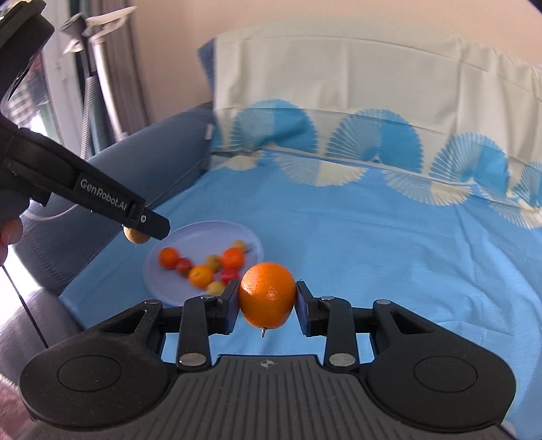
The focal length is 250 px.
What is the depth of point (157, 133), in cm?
56.4
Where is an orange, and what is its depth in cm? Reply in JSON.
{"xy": [268, 294], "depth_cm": 11.8}
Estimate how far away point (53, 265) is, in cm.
29.2
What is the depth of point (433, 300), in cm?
30.1
